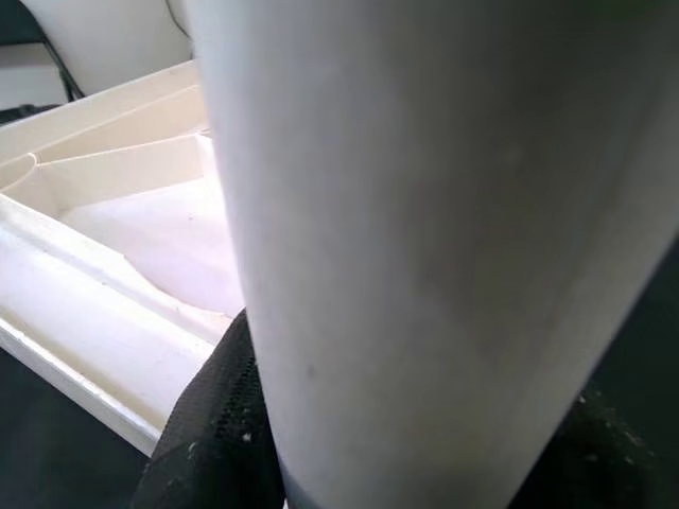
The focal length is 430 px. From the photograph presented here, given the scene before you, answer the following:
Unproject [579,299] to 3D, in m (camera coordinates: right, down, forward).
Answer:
(0.030, 0.006, 0.053)

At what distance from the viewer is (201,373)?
6.8 cm

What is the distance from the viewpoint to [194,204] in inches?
9.26

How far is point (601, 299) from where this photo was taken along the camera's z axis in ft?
0.180

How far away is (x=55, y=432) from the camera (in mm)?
151

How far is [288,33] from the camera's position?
1.76 inches

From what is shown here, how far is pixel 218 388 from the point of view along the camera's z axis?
62mm

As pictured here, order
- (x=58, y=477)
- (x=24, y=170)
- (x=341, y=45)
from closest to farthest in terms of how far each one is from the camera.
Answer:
(x=341, y=45) → (x=58, y=477) → (x=24, y=170)

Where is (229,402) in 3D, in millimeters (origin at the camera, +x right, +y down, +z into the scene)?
(-15, 21, 60)

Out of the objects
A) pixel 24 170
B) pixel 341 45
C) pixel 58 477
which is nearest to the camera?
pixel 341 45

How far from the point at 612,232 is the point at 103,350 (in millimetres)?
160

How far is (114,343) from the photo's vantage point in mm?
155

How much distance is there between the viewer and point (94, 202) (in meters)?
0.240

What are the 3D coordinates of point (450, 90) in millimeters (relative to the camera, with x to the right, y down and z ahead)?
(11, -16, 44)

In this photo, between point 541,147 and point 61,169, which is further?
point 61,169

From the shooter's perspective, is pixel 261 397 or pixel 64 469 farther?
pixel 64 469

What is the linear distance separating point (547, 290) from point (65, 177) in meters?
0.264

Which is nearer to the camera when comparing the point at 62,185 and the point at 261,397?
the point at 261,397

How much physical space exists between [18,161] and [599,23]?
0.286m

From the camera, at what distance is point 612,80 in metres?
0.044

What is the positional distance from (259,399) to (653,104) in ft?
0.195
